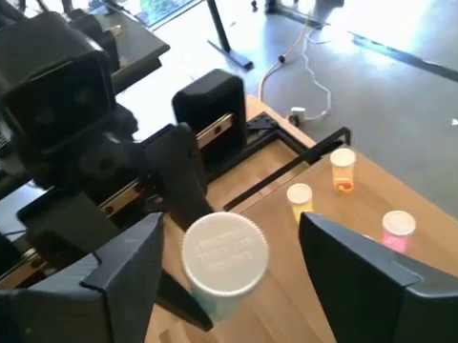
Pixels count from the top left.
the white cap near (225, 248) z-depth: 9.2 cm.
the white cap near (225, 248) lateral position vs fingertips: Left 0.5 cm.
